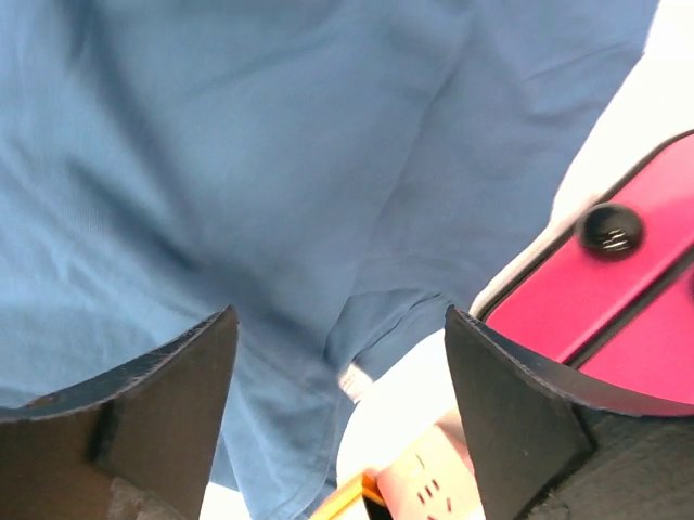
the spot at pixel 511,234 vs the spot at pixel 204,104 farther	the spot at pixel 511,234
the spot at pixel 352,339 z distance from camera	22.4 cm
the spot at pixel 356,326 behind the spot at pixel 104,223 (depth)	6.3 cm
